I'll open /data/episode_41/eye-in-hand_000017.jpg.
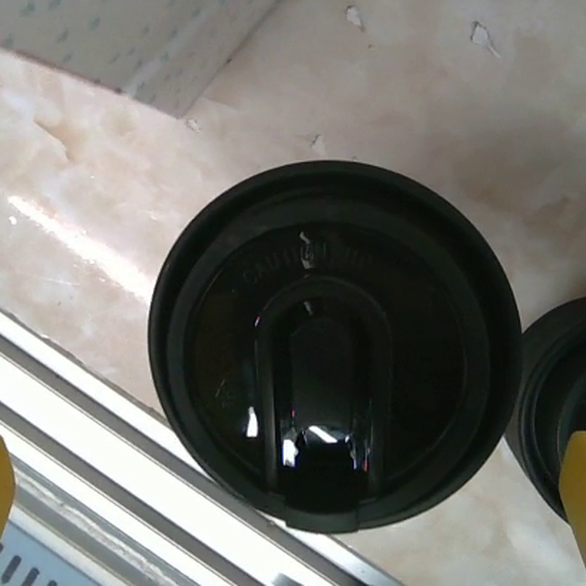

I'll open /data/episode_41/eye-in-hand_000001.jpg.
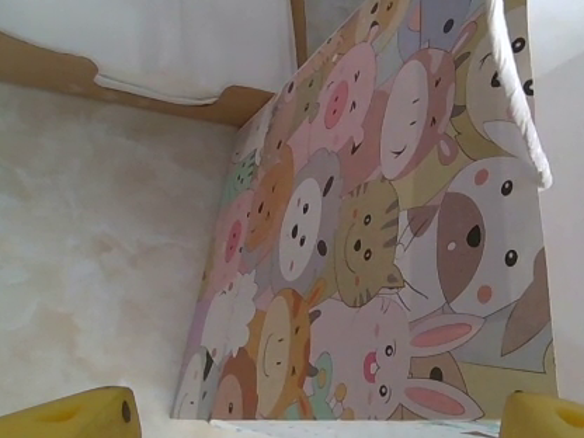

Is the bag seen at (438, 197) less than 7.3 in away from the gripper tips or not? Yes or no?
yes

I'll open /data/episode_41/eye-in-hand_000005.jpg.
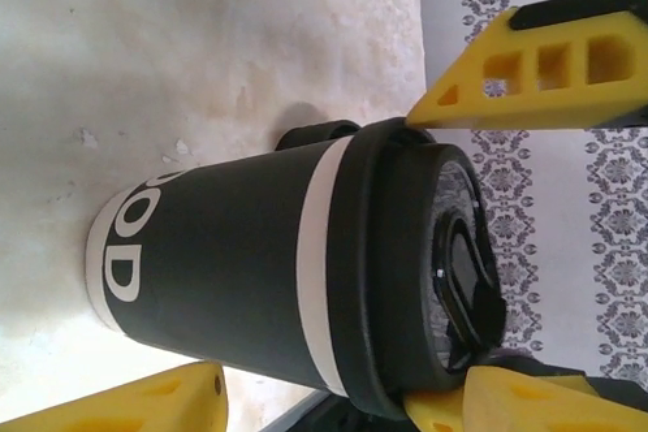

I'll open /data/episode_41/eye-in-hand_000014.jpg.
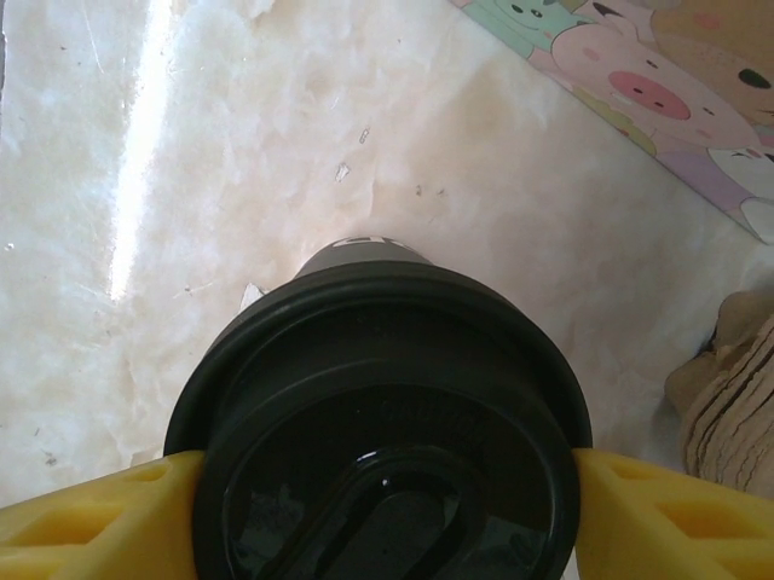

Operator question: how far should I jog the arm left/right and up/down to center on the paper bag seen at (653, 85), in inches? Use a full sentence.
The gripper is lined up with the paper bag seen at (653, 85) once it moves 3.1 in right and 2.7 in up.

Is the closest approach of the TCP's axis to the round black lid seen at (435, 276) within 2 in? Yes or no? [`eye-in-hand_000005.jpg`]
yes

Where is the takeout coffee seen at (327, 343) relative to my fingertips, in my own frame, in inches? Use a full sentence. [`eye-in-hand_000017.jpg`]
Getting the fingertips onto the takeout coffee seen at (327, 343) requires moving 0.3 in right, 0.1 in up and 1.2 in forward.

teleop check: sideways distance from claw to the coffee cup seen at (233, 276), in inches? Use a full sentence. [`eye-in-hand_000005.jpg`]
With respect to the gripper tips, the lateral displacement of the coffee cup seen at (233, 276) is 1.2 in left.

